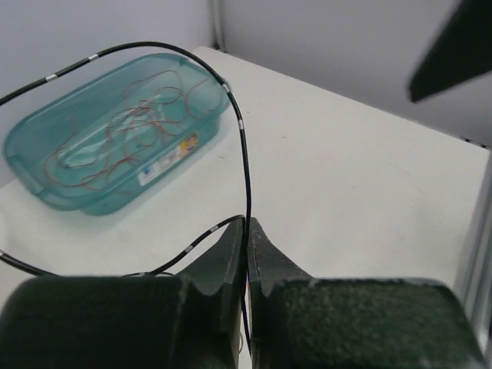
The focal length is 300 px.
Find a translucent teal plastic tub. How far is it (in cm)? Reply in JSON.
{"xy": [91, 150], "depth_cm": 57.5}
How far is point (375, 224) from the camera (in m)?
0.476
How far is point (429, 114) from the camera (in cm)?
65.7
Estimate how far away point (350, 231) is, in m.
0.469
